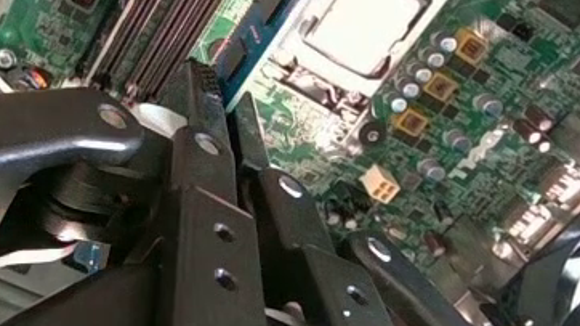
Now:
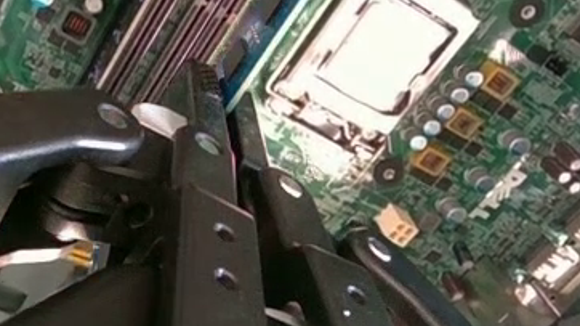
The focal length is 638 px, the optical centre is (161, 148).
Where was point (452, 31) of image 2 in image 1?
[427, 0]
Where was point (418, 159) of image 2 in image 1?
[399, 121]
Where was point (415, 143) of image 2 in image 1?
[396, 105]
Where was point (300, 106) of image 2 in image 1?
[289, 71]
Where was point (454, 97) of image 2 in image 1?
[430, 61]
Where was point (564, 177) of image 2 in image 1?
[534, 137]
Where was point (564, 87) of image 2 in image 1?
[533, 53]
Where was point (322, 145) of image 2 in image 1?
[311, 108]
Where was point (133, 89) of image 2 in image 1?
[137, 54]
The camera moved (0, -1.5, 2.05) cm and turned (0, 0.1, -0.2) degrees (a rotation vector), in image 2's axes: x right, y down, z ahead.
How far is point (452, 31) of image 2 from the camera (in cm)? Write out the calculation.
In image 1: (427, 0)
Lens distortion: small
With the camera's turn undone = (427, 0) rotated by (0, -0.1, 0.2) degrees = (426, 1)
Disparity in y = 1 - 31 = -30 px
Pixels from centre = 1 - 148 = -147 px
Depth = (focal length * move down - pixels from centre * move ahead) / disparity = (638 * (-1.5) - (-147) * 2.05) / (-30) = (-957 - (-301.35)) / (-30) = -655.65 / (-30) = 21.9 cm
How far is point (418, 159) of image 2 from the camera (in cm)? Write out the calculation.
In image 1: (399, 121)
Lens distortion: small
With the camera's turn undone = (399, 121) rotated by (0, -0.1, 0.2) degrees = (398, 122)
Disparity in y = 122 - 159 = -37 px
Pixels from centre = 122 - 148 = -26 px
Depth = (focal length * move down - pixels from centre * move ahead) / disparity = (638 * (-1.5) - (-26) * 2.05) / (-37) = (-957 - (-53.3)) / (-37) = -903.7 / (-37) = 24.4 cm
